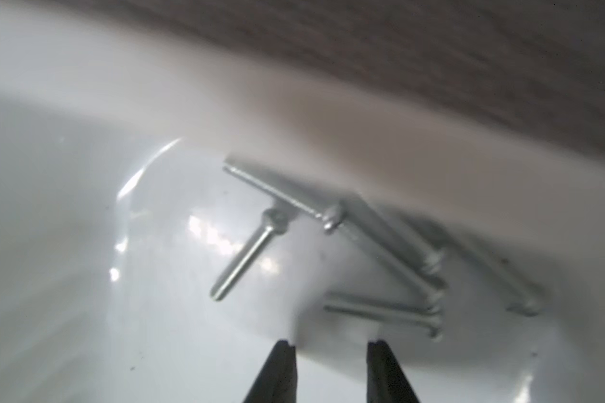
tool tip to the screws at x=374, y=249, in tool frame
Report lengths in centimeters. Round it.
Right 1 centimetre, up 3 centimetres and forward 1 centimetre.
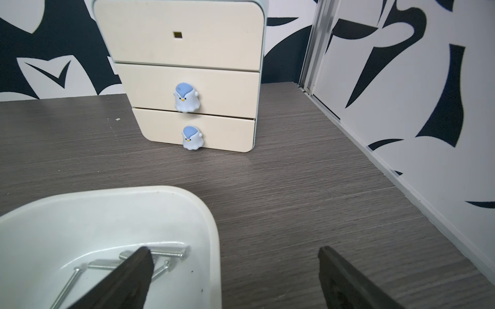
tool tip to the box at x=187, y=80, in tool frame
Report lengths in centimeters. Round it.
Left 6 centimetres, up 7 centimetres and forward 15 centimetres.
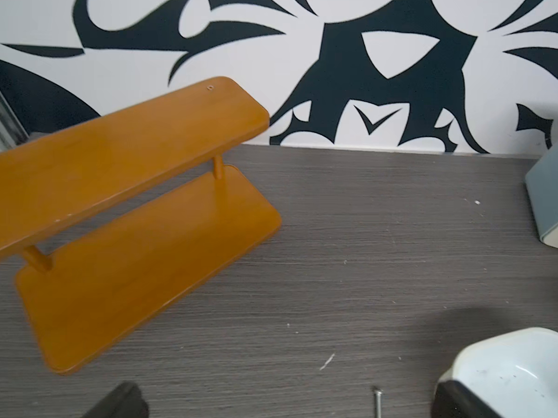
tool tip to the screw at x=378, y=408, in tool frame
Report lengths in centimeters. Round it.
Right 10 centimetres, down 21 centimetres and forward 14 centimetres.
